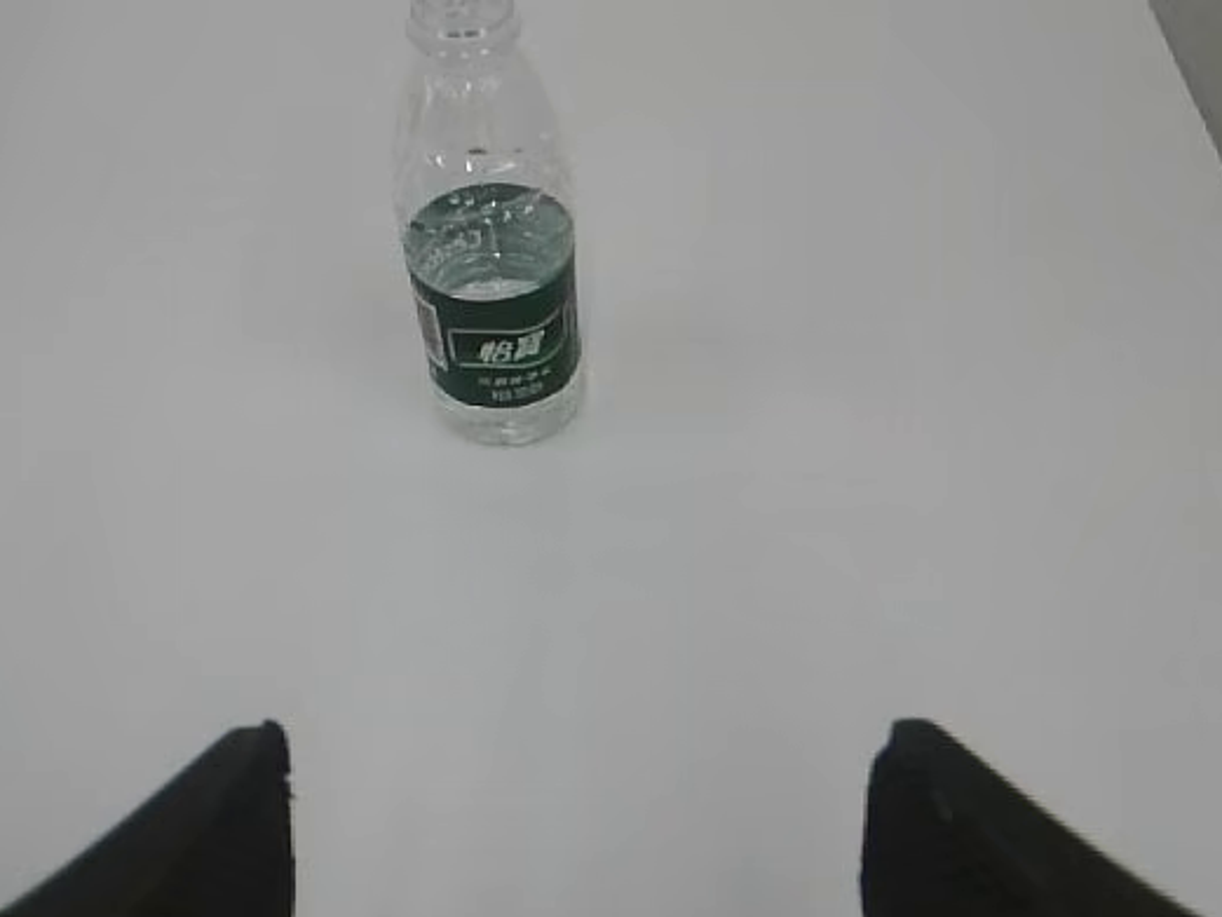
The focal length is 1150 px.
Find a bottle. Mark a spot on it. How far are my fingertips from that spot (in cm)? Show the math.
Where the fingertips would meet: pixel (570, 762), depth: about 12.1 cm
Bottle: pixel (489, 235), depth: about 37.0 cm
Ahead = object depth - fingertip depth = 37.0 - 12.1 = 24.9 cm
Right of the fingertips: about -2.9 cm
Down from the fingertips: about -11.7 cm
Distance = sqrt(ahead^2 + right^2 + down^2) = sqrt(24.9^2 + (-2.9)^2 + (-11.7)^2) = 27.7 cm
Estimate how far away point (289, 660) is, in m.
0.39
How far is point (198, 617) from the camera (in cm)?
39.6
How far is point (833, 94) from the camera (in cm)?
57.8
